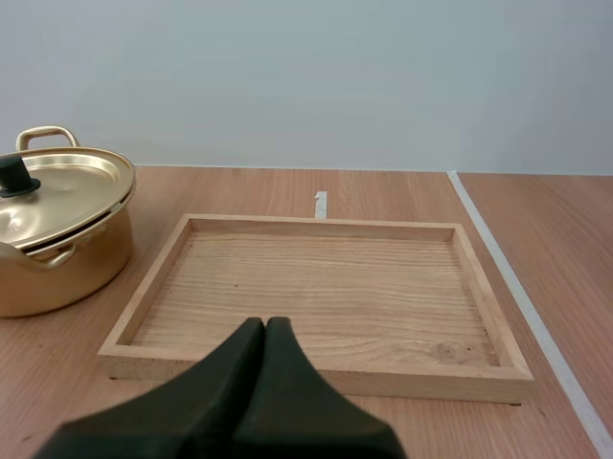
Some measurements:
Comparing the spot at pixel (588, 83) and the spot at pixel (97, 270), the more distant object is the spot at pixel (588, 83).
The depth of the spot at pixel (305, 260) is 32.2cm.
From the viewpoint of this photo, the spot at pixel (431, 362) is 23.9cm away.
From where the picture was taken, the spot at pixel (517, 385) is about 21.5cm away.
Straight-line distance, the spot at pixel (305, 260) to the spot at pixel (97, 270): 16.6cm.
